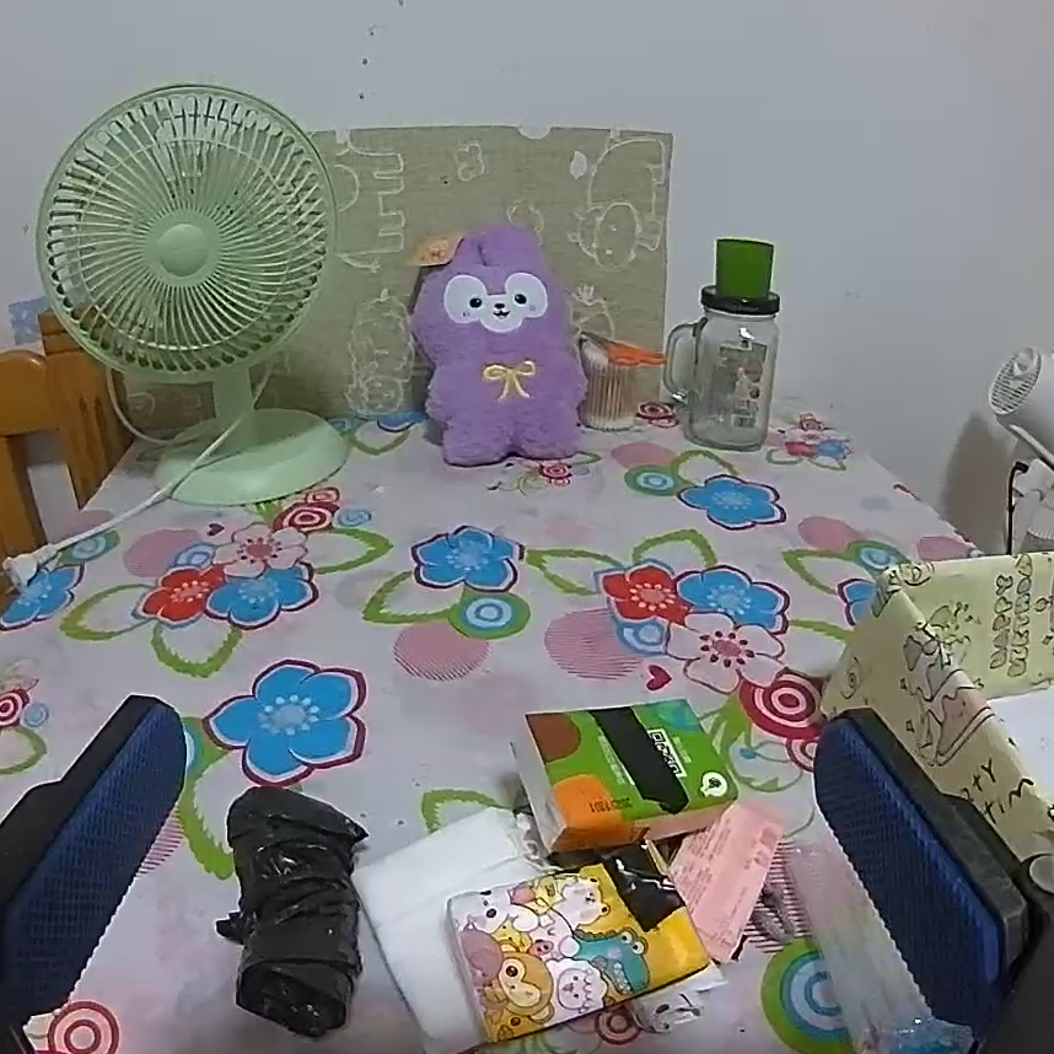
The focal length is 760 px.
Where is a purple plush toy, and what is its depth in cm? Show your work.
Pixel: (491, 317)
Edge pixels: (430, 359), (569, 333)
Size in the image = √((569 − 430)² + (359 − 333)²) = 141 px
Real size ≈ 12.3 cm
Distance from the camera = focal length × real size ÷ size in the image = 760 × 12.3 ÷ 141 = 66.3 cm
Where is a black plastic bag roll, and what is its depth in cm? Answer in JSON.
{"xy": [294, 921], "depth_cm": 22.5}
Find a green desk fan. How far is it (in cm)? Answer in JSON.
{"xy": [184, 218], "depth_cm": 44.3}
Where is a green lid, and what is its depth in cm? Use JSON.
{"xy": [745, 262], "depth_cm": 60.7}
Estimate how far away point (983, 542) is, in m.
0.95
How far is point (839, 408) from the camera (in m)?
0.83
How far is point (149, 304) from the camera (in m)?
0.46
